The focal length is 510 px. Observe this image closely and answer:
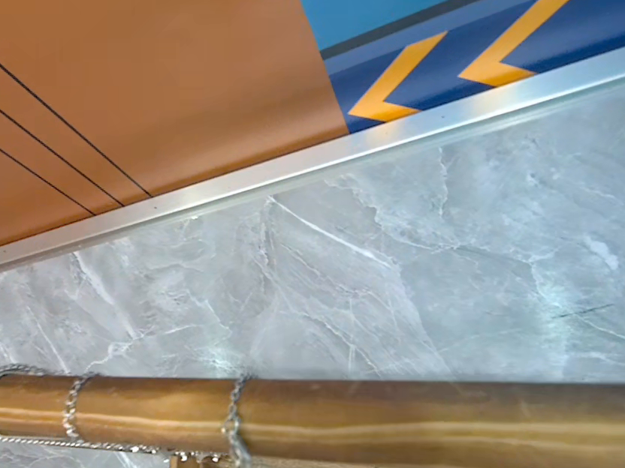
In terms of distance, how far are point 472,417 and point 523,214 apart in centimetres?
29.5

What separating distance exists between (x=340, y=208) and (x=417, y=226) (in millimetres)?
60

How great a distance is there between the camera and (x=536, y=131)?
397mm

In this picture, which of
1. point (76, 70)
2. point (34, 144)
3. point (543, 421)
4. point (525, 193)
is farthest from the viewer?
point (34, 144)

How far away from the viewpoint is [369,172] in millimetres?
421

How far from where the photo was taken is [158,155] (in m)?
0.451

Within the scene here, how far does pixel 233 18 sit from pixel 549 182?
23.4cm

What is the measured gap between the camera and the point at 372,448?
0.109m

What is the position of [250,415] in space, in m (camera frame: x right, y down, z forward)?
(-0.015, 0.040, 0.116)

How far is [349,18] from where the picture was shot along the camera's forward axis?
1.178 ft

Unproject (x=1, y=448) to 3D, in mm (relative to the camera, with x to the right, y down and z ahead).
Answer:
(-297, 191, 419)

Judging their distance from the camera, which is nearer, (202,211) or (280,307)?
(280,307)

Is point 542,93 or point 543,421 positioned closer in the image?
point 543,421

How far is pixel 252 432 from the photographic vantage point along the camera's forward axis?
115 millimetres

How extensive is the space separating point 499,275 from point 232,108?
228mm

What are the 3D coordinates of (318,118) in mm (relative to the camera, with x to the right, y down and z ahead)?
(0, -88, 443)

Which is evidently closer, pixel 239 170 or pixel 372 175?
pixel 372 175

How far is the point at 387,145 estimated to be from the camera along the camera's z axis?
1.421ft

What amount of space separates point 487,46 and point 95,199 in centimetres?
36.6

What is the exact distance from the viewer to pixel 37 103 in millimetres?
372

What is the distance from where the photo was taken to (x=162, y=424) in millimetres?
121

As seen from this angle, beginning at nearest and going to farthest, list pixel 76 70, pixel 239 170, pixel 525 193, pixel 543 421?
pixel 543 421 < pixel 76 70 < pixel 525 193 < pixel 239 170

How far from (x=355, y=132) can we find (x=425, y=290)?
156 mm
